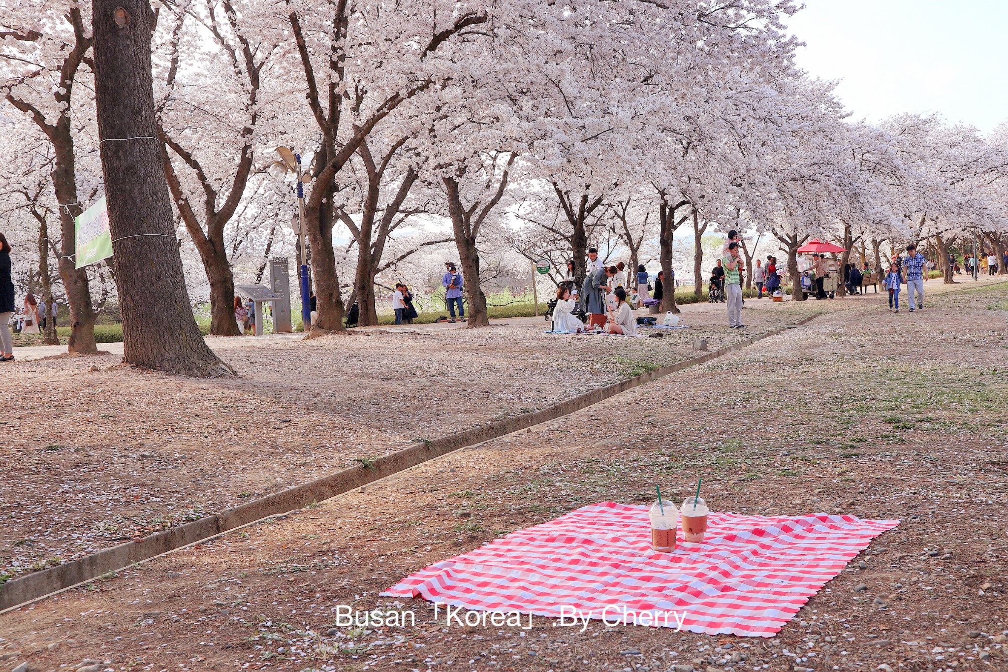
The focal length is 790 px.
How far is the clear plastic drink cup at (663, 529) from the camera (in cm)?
388.5
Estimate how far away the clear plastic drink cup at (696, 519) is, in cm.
394.7
